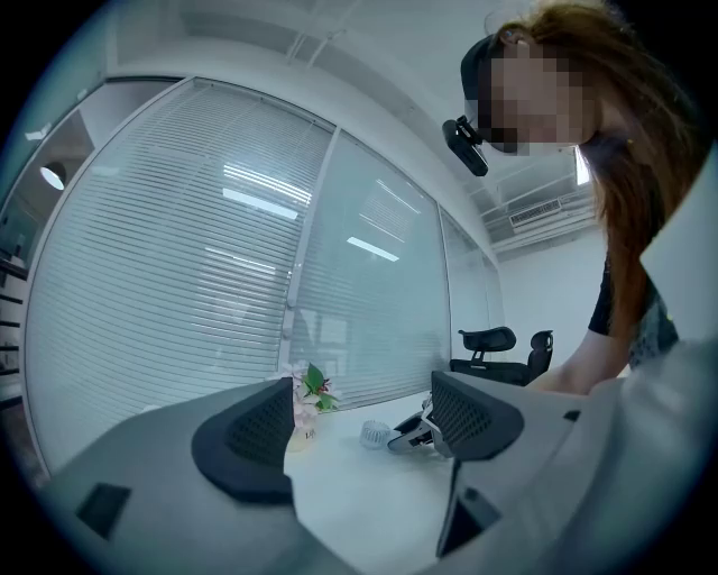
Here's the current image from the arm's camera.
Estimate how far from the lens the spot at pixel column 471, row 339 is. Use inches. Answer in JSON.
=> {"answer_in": 34.7}
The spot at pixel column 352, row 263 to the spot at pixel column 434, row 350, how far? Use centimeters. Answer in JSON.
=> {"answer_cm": 74.5}
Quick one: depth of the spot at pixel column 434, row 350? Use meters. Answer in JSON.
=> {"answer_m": 0.981}
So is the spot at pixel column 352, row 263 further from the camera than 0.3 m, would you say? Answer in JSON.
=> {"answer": true}
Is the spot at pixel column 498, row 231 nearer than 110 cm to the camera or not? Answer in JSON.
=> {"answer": false}
